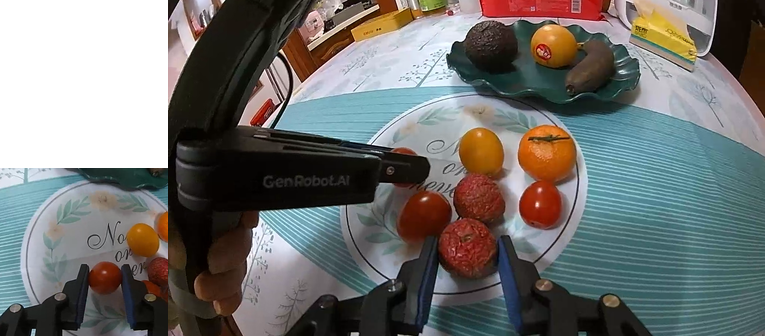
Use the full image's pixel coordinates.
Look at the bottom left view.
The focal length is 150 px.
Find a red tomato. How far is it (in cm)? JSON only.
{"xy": [105, 278], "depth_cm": 10.8}
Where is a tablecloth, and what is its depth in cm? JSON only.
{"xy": [45, 217], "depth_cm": 15.9}
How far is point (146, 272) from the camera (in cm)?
15.5
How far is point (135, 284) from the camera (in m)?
0.094
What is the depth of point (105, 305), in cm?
13.4
